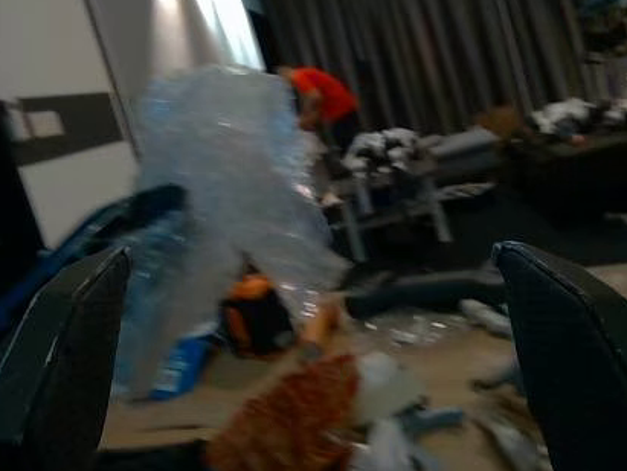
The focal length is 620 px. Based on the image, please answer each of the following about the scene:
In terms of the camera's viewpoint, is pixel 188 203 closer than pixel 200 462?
Yes

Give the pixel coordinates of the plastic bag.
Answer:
(223, 186)

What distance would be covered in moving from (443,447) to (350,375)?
0.094m

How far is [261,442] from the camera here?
0.465m

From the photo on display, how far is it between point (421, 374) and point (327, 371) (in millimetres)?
154

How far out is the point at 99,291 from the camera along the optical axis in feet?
0.294

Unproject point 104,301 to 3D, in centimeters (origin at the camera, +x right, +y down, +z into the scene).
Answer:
(-3.1, 1.0, 9.2)

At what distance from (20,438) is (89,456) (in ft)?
0.067

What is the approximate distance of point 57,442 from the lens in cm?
7.3

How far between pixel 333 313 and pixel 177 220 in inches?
20.86

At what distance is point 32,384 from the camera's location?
6.9 centimetres

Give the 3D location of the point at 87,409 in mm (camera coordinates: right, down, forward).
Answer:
(-30, 23, 83)

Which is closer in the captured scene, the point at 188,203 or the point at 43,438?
the point at 43,438

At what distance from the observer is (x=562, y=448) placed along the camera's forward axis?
92 millimetres

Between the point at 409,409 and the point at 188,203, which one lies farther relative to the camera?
the point at 409,409

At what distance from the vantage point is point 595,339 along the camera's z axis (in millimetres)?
82

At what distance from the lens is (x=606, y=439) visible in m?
0.080

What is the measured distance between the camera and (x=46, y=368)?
0.072 meters
